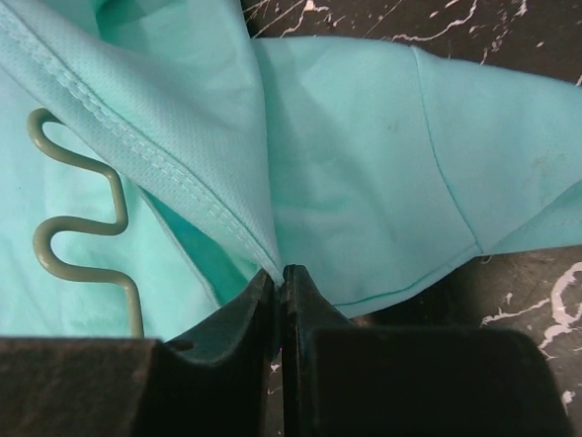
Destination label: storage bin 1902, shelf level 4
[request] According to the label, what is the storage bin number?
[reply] The storage bin number is 1902.
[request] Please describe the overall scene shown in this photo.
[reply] A piece of light turquoise fabric with visible seams lies across a dark surface marked with pale veins. A black gripper at the bottom edge appears to be pinching a fold of the fabric. A wavy, olive-coloured rod-like object rests over the cloth on the left.
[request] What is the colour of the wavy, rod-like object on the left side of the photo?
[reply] Olive or greyish green
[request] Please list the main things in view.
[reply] Fabric, a wavy rod-like object, gripper fingers, a dark veined surface
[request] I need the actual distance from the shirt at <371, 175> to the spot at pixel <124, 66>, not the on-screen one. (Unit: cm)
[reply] About 11.2cm.
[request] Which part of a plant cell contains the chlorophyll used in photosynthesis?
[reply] The chloroplast
